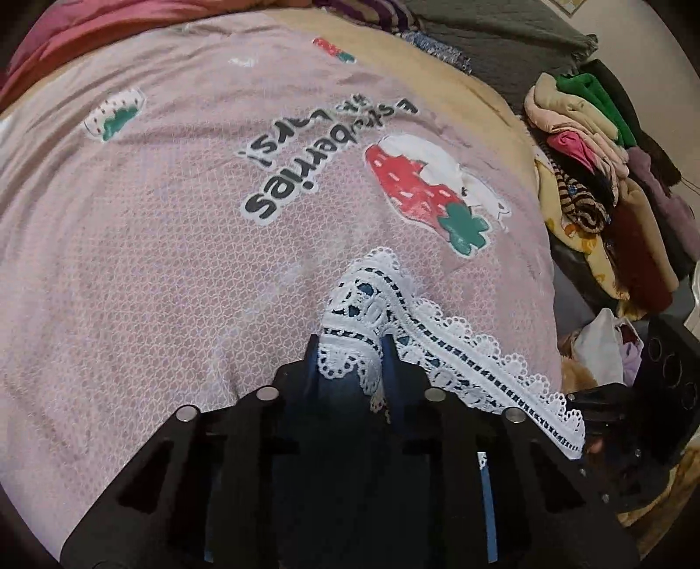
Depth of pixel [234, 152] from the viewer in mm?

145 mm

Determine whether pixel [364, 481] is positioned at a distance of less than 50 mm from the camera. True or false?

false

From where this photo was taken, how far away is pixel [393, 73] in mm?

324 mm

